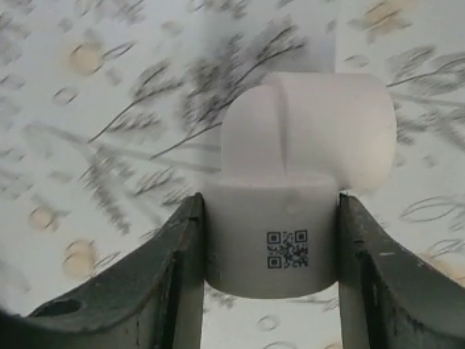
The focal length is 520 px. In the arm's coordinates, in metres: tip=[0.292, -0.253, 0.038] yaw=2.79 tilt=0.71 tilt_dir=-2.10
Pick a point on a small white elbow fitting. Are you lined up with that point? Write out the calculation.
Small white elbow fitting: at (306, 137)
Where the gripper would land if lowered straight down: (276, 214)
Error right in the image ≈ 0.006 m
Error up in the image ≈ 0.024 m
Image right, in the arm's axes = (cos(yaw), sin(yaw)) = (cos(2.79), sin(2.79)) = (-0.939, 0.344)
Image up, in the arm's axes = (-sin(yaw), cos(yaw)) = (-0.344, -0.939)
Move = error right × image right + error up × image up = 0.006 × (-0.939, 0.344) + 0.024 × (-0.344, -0.939) = (-0.014, -0.020) m
New position = tip + move = (0.292, -0.253) + (-0.014, -0.020) = (0.278, -0.273) m
Length of the move = √((-0.014)² + (-0.020)²) = 0.024 m
Lined up (within 0.02 m)? 0.024 ≥ 0.02, so no
